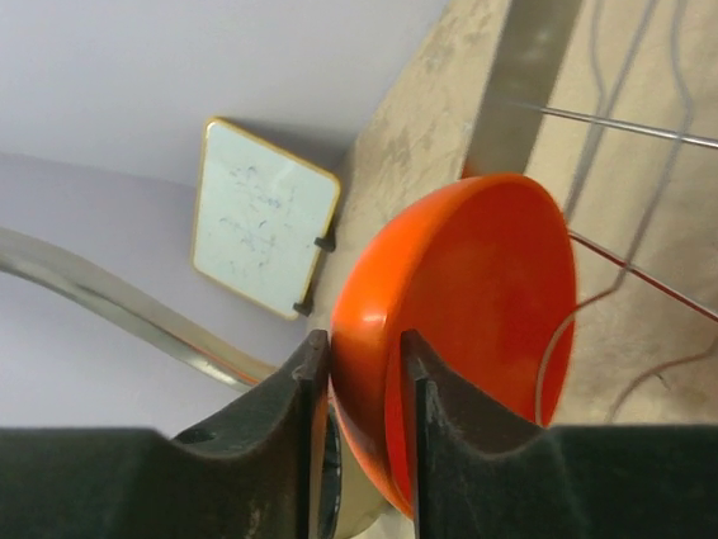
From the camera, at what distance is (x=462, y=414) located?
8.3 centimetres

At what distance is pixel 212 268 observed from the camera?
860mm

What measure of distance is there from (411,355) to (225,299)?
0.800 metres

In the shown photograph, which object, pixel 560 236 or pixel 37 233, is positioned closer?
pixel 560 236

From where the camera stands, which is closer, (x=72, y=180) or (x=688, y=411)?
(x=688, y=411)

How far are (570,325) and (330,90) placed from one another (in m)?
0.482

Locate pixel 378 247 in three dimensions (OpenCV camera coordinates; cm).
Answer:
(0.6, -0.6, 14.1)

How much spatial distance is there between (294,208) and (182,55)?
0.245 meters

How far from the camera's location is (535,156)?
287 mm

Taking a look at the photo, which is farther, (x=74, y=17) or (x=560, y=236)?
(x=74, y=17)

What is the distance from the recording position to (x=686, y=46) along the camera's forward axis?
0.651 ft

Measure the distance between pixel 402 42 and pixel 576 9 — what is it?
0.339m

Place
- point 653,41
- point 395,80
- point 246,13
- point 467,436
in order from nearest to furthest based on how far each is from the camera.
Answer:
point 467,436, point 653,41, point 246,13, point 395,80

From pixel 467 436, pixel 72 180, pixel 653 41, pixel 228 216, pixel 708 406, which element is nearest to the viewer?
pixel 467 436

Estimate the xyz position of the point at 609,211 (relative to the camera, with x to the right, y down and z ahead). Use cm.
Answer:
(11.6, -2.7, 22.8)

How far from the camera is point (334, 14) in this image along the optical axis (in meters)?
0.484

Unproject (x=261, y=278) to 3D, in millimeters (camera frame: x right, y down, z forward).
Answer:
(-161, 15, 831)

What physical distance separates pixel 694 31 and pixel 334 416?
1.126 ft

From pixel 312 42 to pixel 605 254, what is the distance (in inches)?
16.17

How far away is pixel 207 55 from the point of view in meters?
0.563

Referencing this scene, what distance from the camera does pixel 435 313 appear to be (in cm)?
18.2

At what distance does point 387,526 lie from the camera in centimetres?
42.6

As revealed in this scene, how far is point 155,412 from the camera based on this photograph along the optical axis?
0.806m
